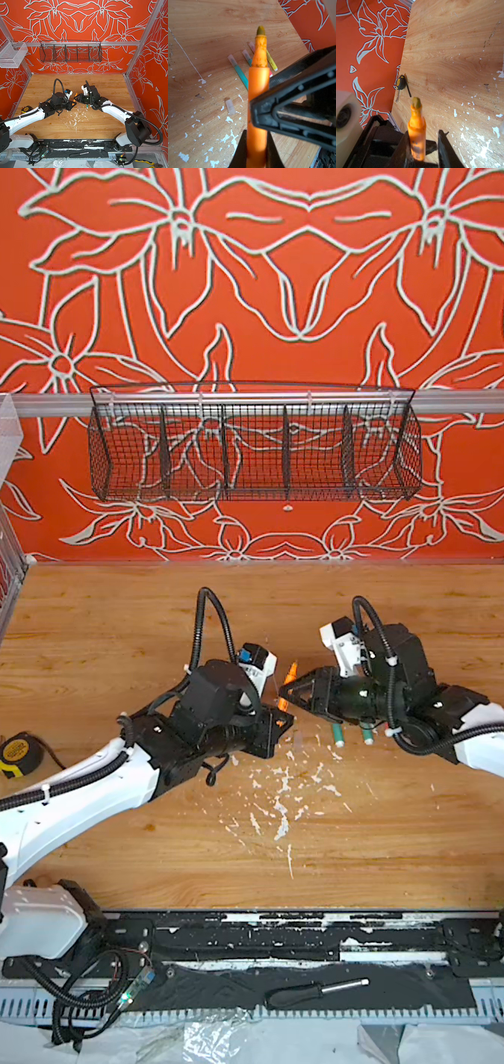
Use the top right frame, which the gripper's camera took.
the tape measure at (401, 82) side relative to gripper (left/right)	Left
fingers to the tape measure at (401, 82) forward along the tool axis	39.8 cm
